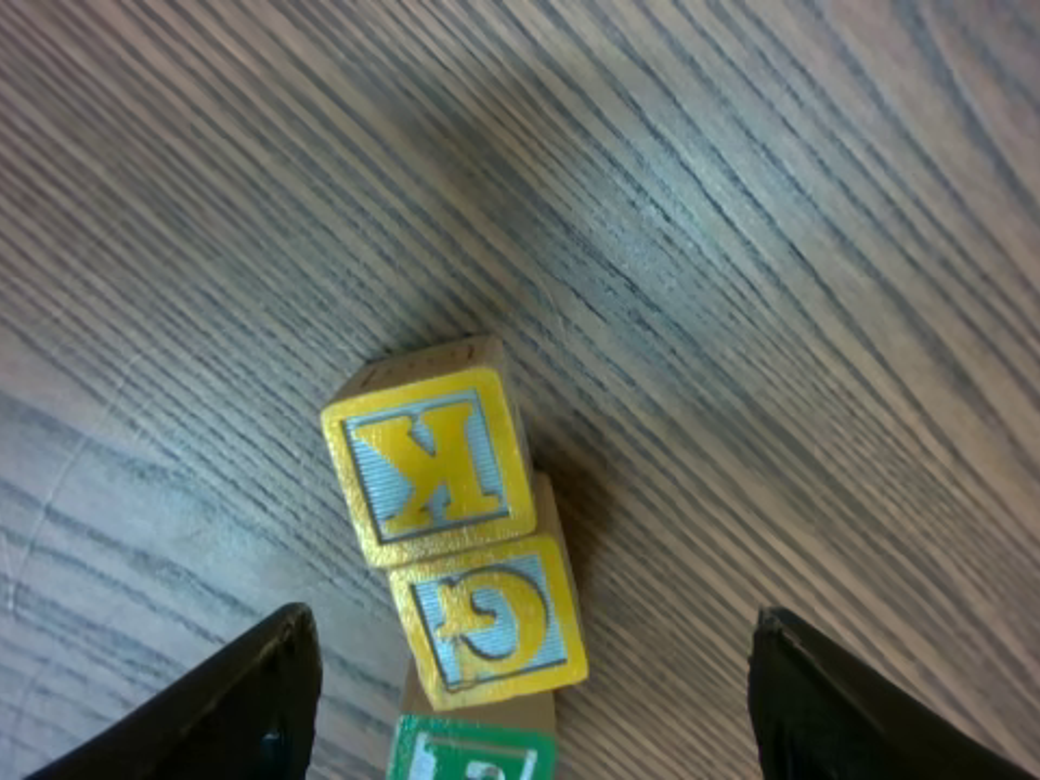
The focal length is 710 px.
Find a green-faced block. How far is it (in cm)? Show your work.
Location: (447, 748)
Opposite edges: (395, 747), (553, 747)
Size in the image = 553 - 395 = 158 px
Physical size ~ 2.9 cm
Depth = focal length * physical size / size in the image = 710 * 2.9 / 158 = 13.0 cm
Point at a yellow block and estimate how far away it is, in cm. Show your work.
Location: (419, 419)
Opposite edges: (339, 476), (520, 430)
Size in the image = sqrt((520 - 339)**2 + (476 - 430)**2) = 187 px
Physical size ~ 3.0 cm
Depth = focal length * physical size / size in the image = 710 * 3.0 / 187 = 11.4 cm
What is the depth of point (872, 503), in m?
0.150
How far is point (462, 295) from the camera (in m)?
0.137
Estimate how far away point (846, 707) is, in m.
0.068
